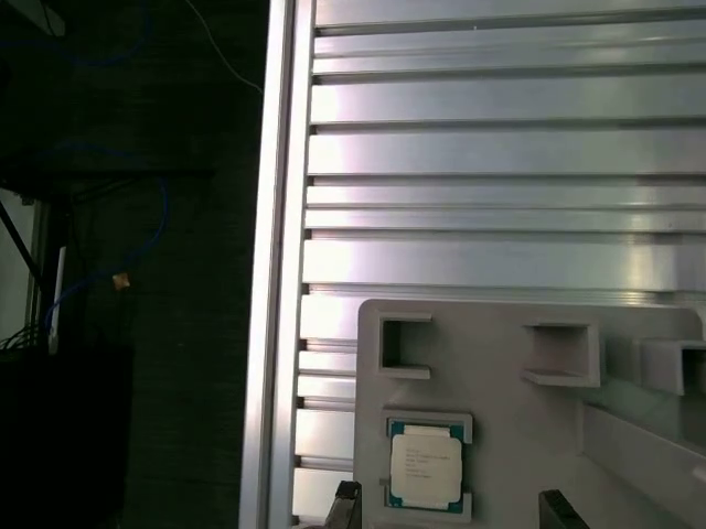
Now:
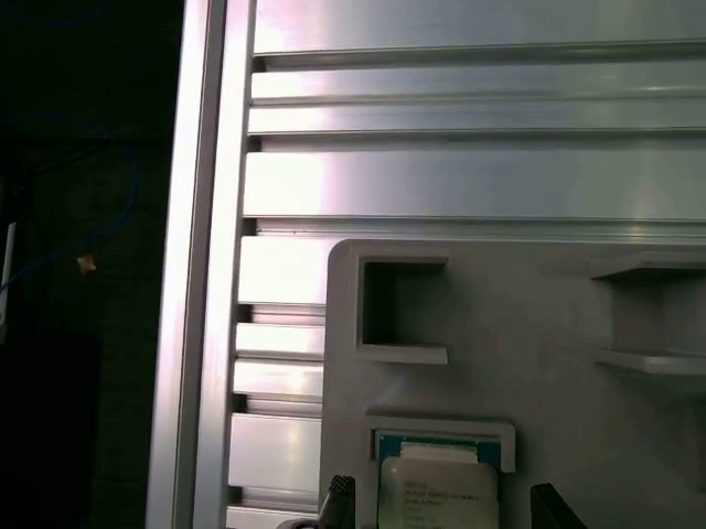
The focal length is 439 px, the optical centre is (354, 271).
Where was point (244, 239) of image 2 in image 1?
[303, 297]
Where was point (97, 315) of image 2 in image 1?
[132, 329]
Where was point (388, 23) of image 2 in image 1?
[395, 156]
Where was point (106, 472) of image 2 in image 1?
[141, 471]
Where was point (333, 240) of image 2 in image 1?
[361, 298]
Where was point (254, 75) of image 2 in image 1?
[308, 188]
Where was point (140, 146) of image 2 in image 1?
[170, 174]
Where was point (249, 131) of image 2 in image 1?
[306, 225]
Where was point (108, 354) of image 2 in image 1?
[142, 364]
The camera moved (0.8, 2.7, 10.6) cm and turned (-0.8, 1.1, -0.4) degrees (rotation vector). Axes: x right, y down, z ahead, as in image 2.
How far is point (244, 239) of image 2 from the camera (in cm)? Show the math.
Same point in image 1: (303, 297)
Lens distortion: small
Without the rotation = (303, 297) rotated by (0.8, -1.1, 0.4) degrees = (294, 291)
Shift in y = 291 − 239 = 52 px
Pixels from centre = 291 − 271 = 20 px
Depth = (focal length × move down − pixels from centre × move ahead) / shift = (439 × 2.7 − 20 × 10.6) / 52 = (1185.3 − 212) / 52 = 973.3 / 52 = 18.7 cm
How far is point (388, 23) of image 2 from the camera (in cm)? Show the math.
Same point in image 1: (395, 156)
Lens distortion: small
Without the rotation = (395, 156) rotated by (0.8, -1.1, 0.4) degrees = (387, 150)
Shift in y = 150 − 23 = 127 px
Pixels from centre = 150 − 271 = -121 px
Depth = (focal length × move down − pixels from centre × move ahead) / shift = (439 × 2.7 − (-121) × 10.6) / 127 = (1185.3 − (-1282.6)) / 127 = 2467.9 / 127 = 19.4 cm
